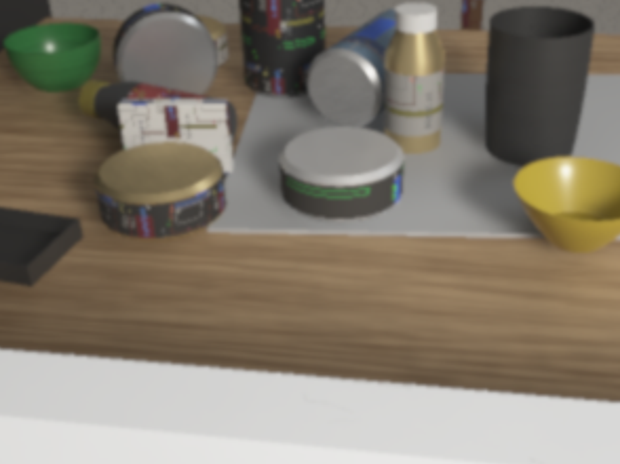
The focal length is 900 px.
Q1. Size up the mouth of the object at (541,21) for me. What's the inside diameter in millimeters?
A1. 70 mm.

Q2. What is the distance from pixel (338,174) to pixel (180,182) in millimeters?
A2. 102 mm.

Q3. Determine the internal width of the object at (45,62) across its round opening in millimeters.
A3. 82 mm.

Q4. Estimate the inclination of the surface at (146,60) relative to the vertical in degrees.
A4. 0°.

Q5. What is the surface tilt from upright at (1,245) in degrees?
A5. 90°.

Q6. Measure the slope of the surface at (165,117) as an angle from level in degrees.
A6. 89°.

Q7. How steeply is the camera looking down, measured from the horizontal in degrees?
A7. 31°.

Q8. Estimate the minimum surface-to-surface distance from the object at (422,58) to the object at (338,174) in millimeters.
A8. 37 mm.

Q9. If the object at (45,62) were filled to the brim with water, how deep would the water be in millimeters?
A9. 37 mm.

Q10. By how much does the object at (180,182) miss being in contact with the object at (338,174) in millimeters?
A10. 38 mm.

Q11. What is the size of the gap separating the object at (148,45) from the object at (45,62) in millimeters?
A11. 45 mm.

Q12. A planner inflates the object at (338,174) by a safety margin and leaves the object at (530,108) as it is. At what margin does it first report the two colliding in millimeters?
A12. 82 mm.

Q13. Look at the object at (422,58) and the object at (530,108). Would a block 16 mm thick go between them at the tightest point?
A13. Yes.

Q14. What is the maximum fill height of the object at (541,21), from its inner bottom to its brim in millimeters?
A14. 94 mm.

